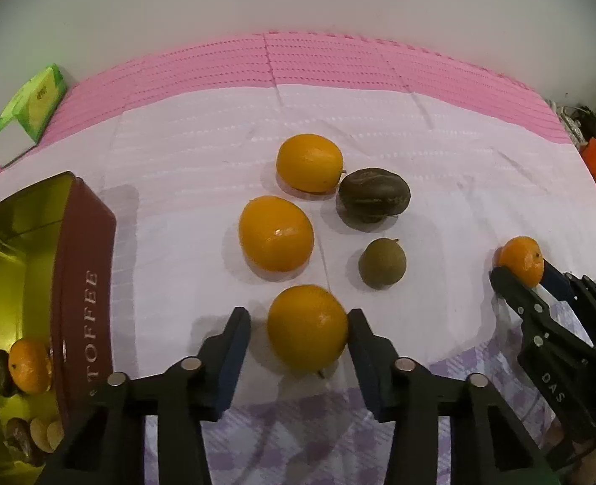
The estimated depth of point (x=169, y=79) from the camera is 8.4 inches.
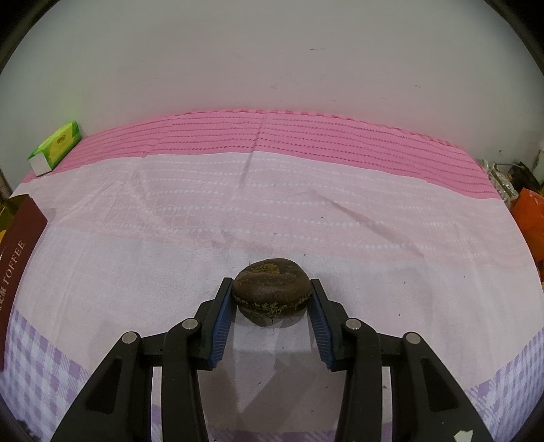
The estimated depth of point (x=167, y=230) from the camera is 6.0 inches.
